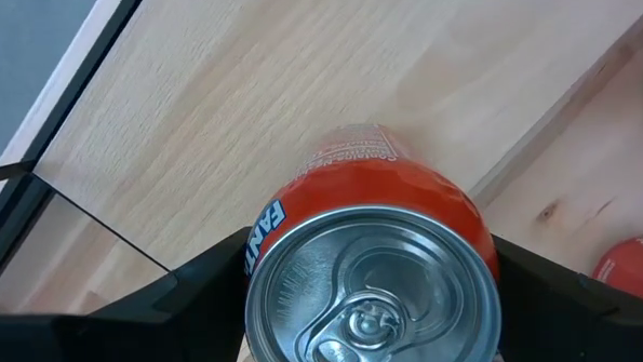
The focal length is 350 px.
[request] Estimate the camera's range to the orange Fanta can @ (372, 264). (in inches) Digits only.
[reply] 2.9
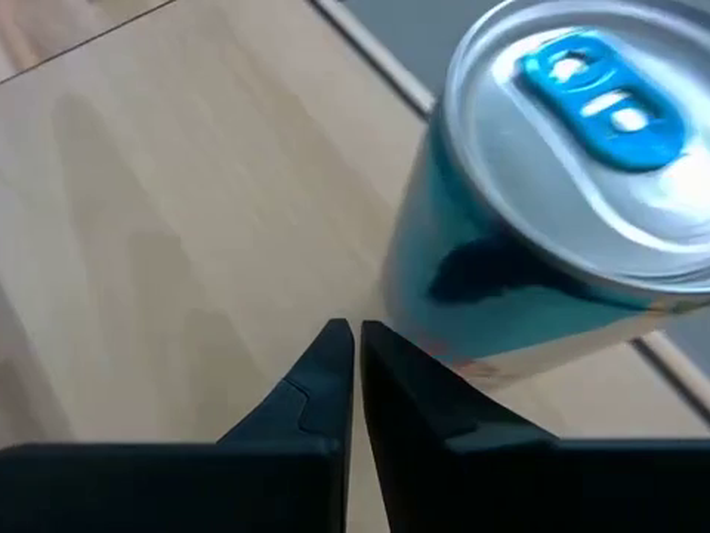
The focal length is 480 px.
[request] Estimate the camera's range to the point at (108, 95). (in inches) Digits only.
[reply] 9.0
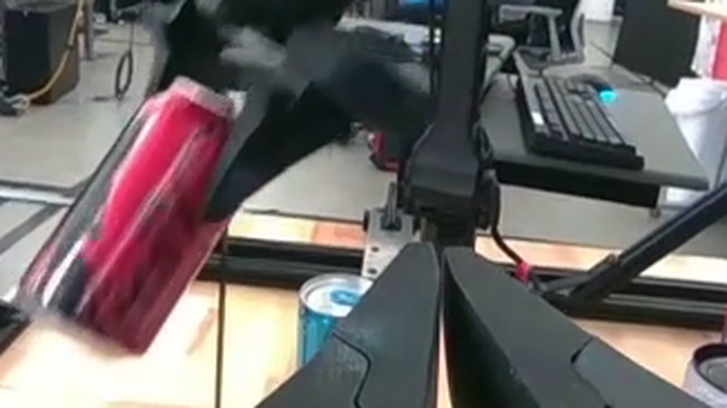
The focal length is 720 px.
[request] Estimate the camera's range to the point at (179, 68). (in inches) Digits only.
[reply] 14.3
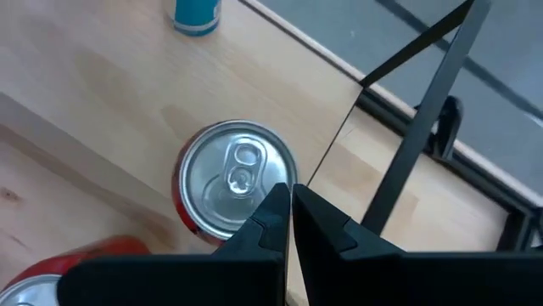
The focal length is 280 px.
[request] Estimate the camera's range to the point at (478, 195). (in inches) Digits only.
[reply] 13.2
